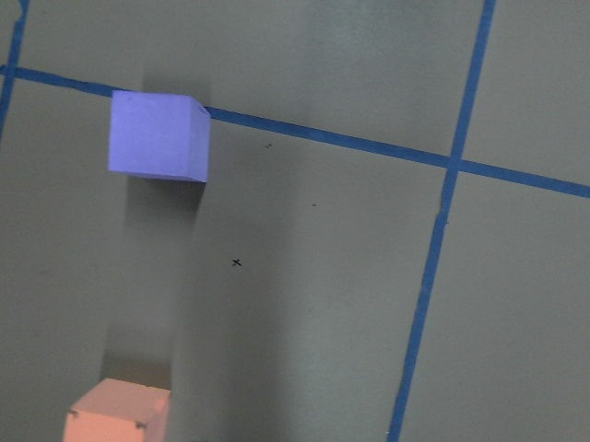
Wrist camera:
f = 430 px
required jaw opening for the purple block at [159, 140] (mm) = 79
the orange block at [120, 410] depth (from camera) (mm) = 334
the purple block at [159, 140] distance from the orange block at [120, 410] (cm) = 21
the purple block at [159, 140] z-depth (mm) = 311
